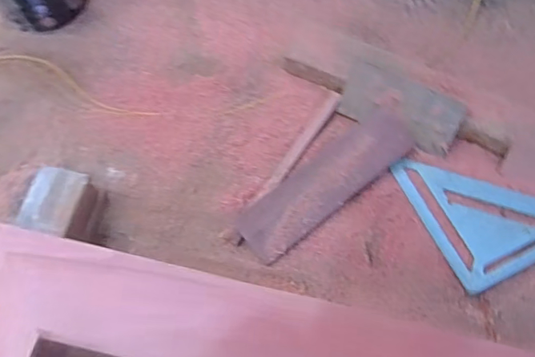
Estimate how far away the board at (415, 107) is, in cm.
86.8
